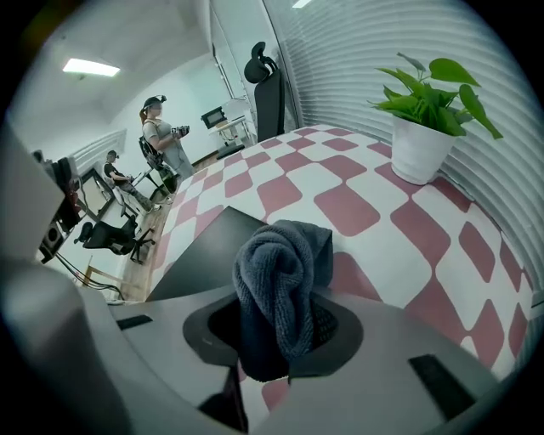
The spot at pixel (167, 262) and the notebook at pixel (212, 252) are 0.11 m apart.
As far as I can tell, the spot at pixel (274, 126) is 0.54 m from the camera.
Measured point to point, the spot at pixel (281, 315) and the spot at pixel (260, 198) are 0.18 m apart.
The estimated depth of the spot at pixel (326, 210) from the camera is 0.16 m.
Of the spot at pixel (260, 198) and the notebook at pixel (212, 252), the one in front from the camera's view is the notebook at pixel (212, 252).
